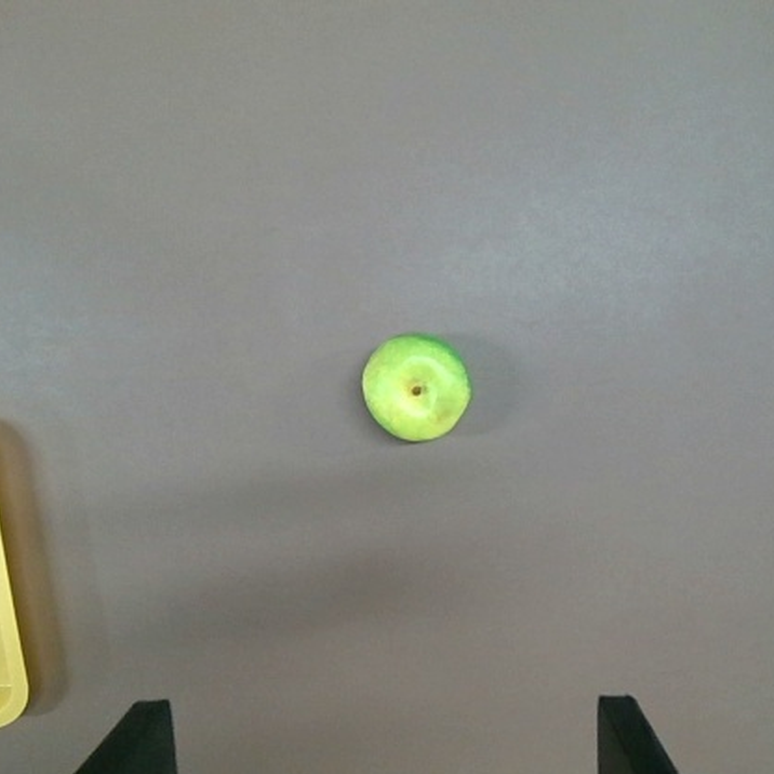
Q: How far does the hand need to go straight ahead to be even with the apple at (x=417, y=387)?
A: 37.4 cm
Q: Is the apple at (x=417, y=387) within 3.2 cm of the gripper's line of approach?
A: No
